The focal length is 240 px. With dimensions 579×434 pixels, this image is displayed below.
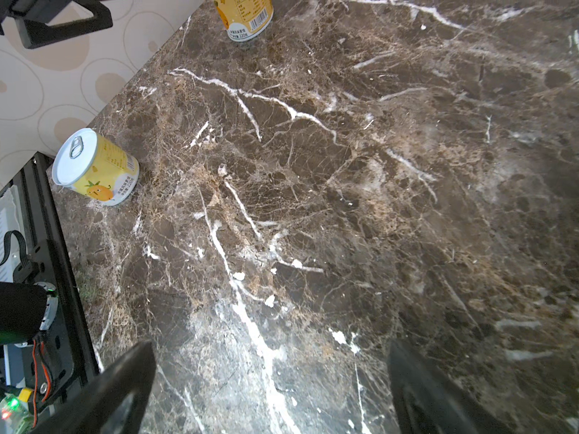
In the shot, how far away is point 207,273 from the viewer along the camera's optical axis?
0.24 m

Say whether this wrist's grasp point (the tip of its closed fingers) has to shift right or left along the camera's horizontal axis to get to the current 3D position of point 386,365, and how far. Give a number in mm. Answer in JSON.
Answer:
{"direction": "right", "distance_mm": 77}

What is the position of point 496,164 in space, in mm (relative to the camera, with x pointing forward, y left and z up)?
(204, -161, 39)

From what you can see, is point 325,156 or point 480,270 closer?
point 480,270

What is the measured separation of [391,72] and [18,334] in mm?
480

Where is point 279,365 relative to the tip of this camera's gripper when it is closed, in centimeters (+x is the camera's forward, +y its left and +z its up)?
(10.6, 0.0, -6.4)

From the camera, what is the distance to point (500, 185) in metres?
0.20

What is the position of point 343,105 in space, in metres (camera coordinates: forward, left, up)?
(0.262, -0.056, 0.111)

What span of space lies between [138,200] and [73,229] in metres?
0.12

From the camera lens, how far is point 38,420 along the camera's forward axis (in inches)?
9.42

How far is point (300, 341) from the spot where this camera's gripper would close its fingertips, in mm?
118

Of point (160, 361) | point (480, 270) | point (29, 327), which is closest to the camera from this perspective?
point (480, 270)

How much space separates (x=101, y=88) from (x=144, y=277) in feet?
1.29

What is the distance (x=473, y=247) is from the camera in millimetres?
191

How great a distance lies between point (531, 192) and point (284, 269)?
0.19 metres

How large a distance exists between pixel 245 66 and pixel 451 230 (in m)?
0.30

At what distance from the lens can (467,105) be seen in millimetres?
225

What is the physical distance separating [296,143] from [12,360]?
43.5cm

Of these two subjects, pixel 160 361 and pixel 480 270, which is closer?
pixel 480 270

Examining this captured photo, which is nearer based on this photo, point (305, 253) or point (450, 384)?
point (450, 384)

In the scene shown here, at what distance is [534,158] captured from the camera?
19.9cm

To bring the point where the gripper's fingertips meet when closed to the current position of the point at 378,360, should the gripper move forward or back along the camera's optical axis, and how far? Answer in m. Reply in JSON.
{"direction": "forward", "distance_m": 0.090}

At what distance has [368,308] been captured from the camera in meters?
0.20

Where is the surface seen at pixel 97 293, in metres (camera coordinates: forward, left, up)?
(0.278, 0.234, -0.087)

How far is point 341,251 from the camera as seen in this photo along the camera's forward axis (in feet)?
0.71

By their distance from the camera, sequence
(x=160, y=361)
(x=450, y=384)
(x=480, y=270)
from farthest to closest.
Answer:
(x=160, y=361) → (x=480, y=270) → (x=450, y=384)

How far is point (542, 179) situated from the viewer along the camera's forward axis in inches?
7.59
